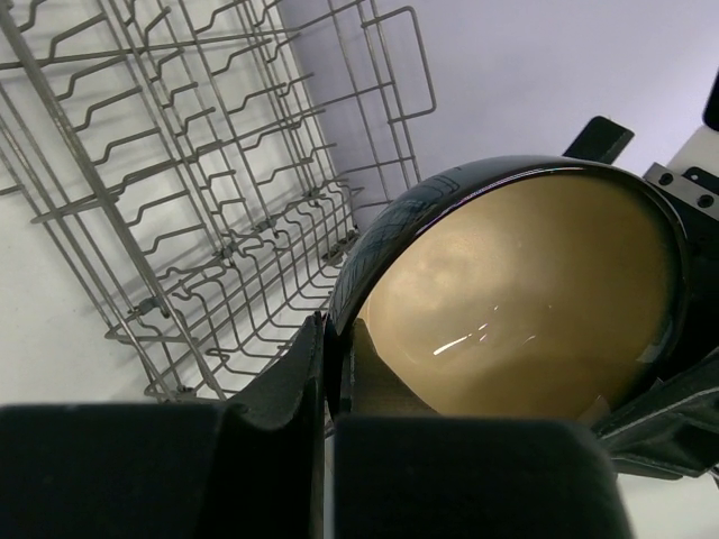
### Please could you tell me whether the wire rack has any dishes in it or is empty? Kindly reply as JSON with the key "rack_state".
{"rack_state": "empty"}

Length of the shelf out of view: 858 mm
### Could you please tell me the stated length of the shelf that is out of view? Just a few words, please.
858 mm

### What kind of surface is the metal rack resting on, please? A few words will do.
A plain, whitish surface

### Does the camera see the spot at (134, 151) from a shorter distance than the spot at (224, 37)?
Yes.

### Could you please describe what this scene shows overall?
A dark gripper is holding a bowl that is black on the outside and tan on the inside. Beside it is a metal wire rack, which looks like a dish rack, on a pale surface. A plain, slightly lavender area fills the upper right of the background.

### How much further away from here is the spot at (42, 383) than the bowl at pixel (528, 303)?
Approximately 7.8 in.

### Work out how far the spot at (197, 157) is from the camera's viewpoint.
Approximately 19.8 in.

